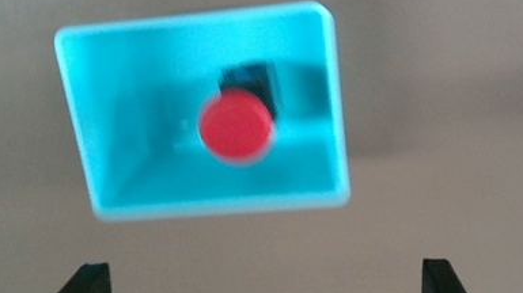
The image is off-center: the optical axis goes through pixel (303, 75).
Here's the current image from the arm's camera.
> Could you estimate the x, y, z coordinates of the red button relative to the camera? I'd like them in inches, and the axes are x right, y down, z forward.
[-1.4, 1.1, 11.1]
